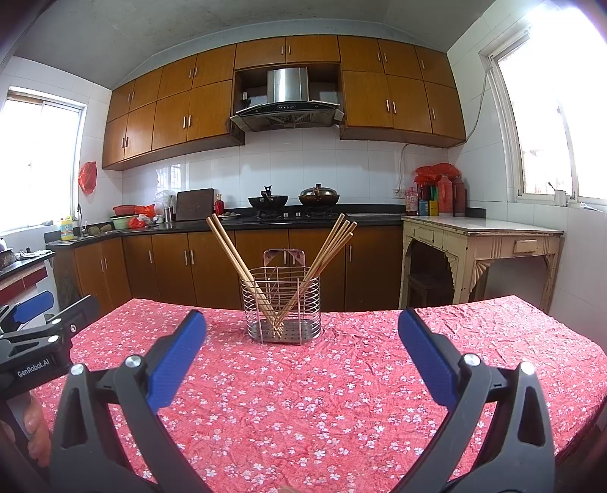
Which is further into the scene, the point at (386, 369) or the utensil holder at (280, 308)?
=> The utensil holder at (280, 308).
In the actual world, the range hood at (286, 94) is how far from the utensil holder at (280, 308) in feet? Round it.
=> 6 feet.
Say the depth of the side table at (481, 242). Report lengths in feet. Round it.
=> 2 feet.
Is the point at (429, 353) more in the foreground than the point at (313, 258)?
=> Yes.
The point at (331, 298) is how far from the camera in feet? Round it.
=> 5 feet.
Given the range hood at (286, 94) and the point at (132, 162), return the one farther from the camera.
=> The point at (132, 162).
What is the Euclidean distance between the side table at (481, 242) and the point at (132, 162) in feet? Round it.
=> 9 feet.
